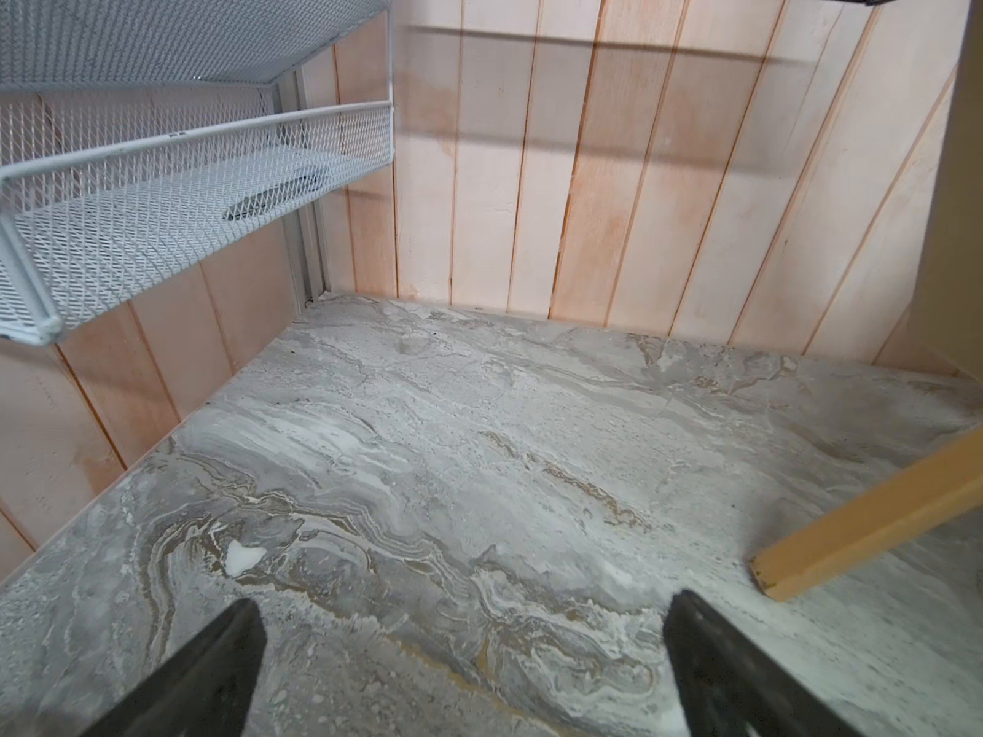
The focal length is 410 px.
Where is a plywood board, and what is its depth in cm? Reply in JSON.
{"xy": [818, 32], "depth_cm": 31.8}
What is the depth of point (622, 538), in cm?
24.0
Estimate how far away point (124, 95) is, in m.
0.249
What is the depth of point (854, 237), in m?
0.384
